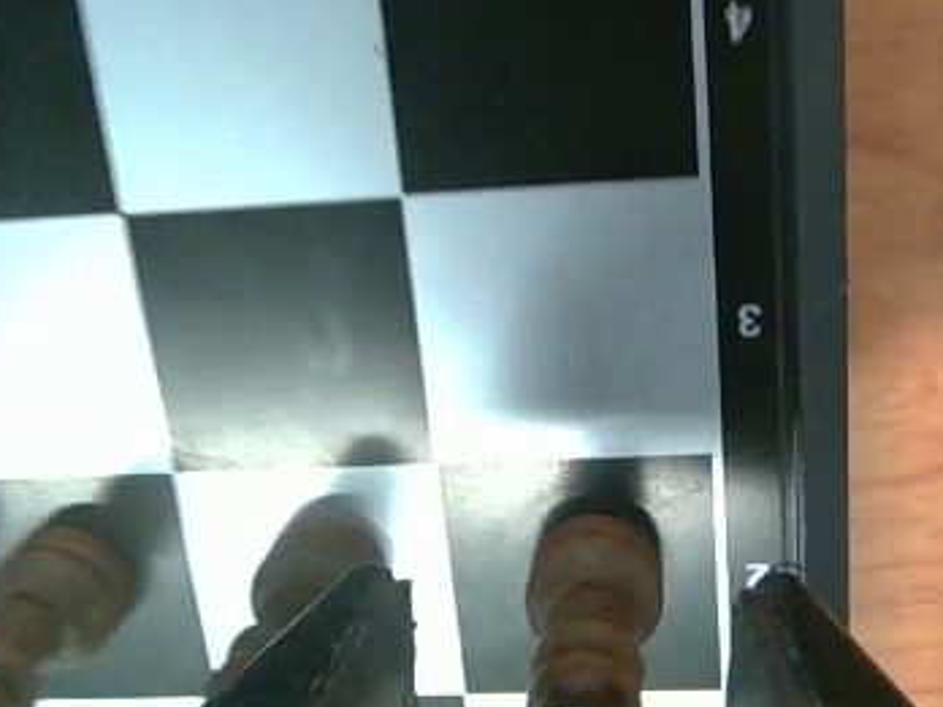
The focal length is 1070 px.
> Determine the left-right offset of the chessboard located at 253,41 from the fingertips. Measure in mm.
35 millimeters left
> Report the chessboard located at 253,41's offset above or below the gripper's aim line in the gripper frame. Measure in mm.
44 millimeters up
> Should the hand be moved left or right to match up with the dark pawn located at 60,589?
Left
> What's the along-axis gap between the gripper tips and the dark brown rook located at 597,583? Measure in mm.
About 17 millimeters
